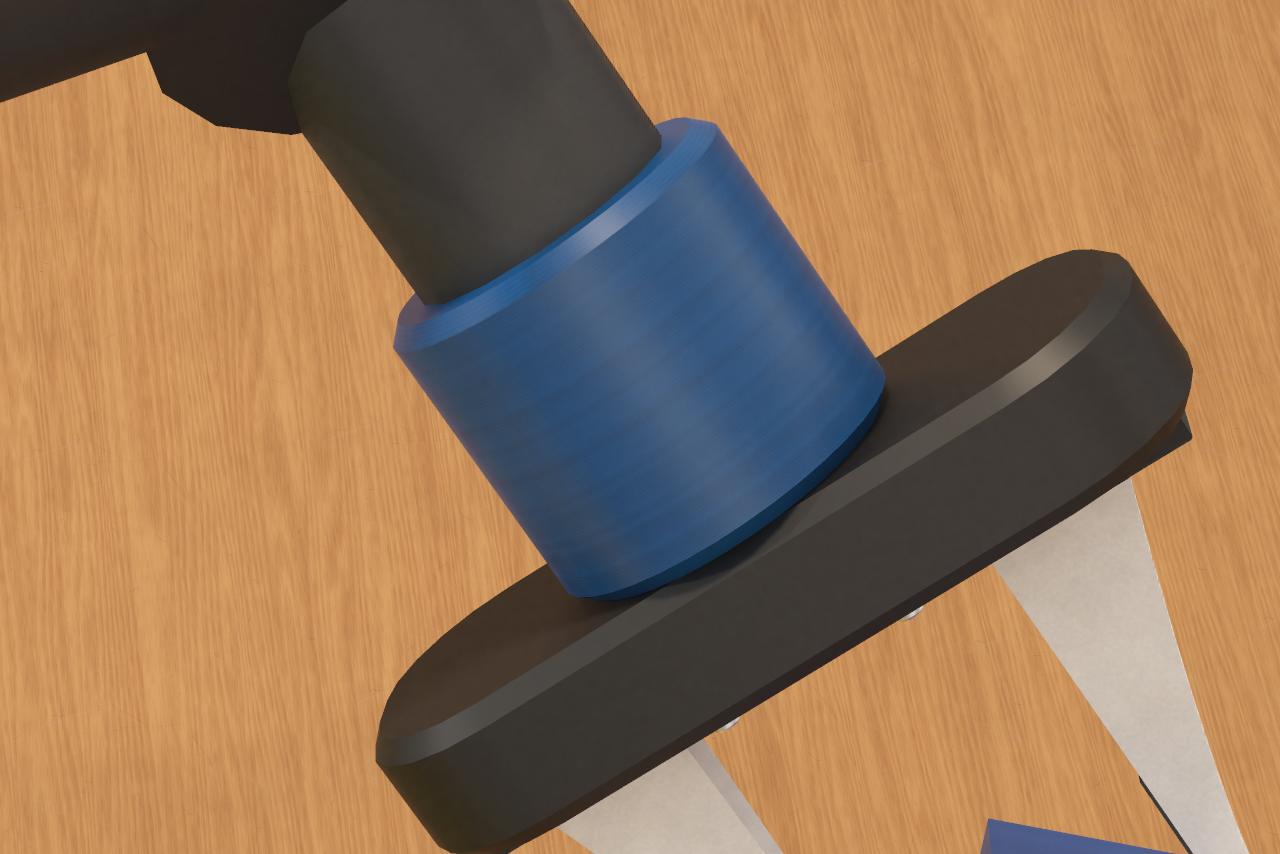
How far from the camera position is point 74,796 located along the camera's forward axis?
1.708m

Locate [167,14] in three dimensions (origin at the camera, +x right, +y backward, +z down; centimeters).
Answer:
(-6.8, -51.6, -5.9)

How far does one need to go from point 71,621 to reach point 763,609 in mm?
1252

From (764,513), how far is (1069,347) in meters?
0.052

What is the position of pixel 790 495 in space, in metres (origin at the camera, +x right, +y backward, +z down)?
(0.023, -0.544, 0.010)

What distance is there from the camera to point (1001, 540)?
21.33 inches

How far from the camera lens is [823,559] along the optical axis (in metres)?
0.544

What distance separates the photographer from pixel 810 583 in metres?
0.546

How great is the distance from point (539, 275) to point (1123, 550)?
106mm

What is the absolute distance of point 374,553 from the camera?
1802 millimetres

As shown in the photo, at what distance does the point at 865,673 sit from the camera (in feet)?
5.890

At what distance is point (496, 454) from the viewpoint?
0.552m

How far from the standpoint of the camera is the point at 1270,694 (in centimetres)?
181.5

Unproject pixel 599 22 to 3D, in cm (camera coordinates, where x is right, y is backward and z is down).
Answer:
(-2.3, -201.2, -22.7)

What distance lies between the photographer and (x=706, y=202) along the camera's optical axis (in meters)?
0.542

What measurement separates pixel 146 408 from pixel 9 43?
1.349 m

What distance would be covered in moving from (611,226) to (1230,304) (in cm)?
145.5
